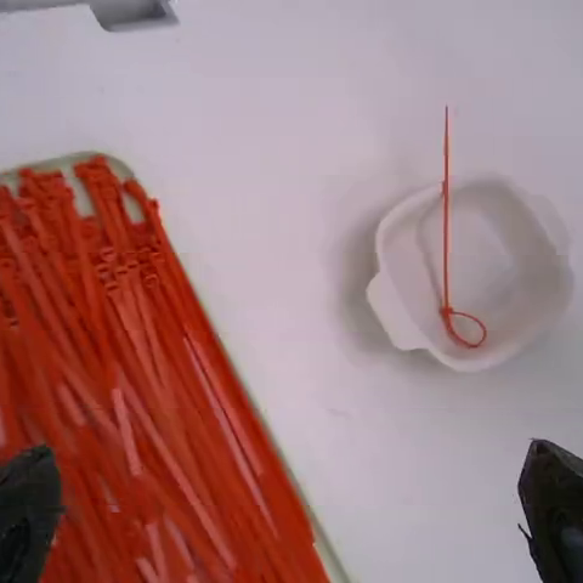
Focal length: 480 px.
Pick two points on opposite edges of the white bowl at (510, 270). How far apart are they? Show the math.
Real span ≈ 15.2 cm
Edges: (424, 189), (516, 352)
Apparent span = √((516 − 424)² + (352 − 189)²) = 187 px
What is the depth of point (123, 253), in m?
0.310
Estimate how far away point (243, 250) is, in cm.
36.0
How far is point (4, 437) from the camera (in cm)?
25.4
